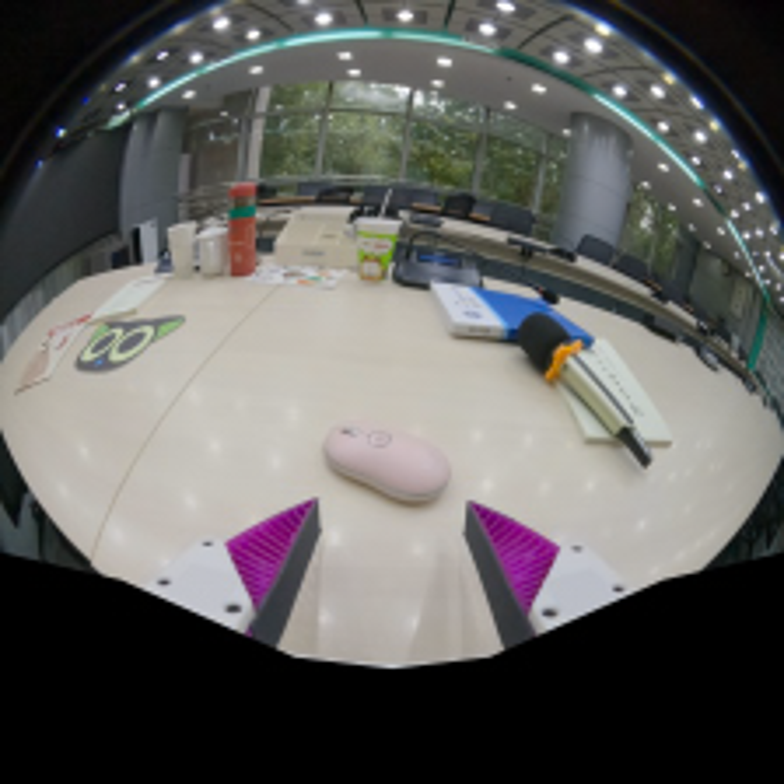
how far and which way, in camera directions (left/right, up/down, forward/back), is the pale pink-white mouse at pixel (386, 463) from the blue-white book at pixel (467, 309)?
Left by 5.1 inches, down by 7.6 inches, back by 10.5 inches.
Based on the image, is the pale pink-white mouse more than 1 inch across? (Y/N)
Y.
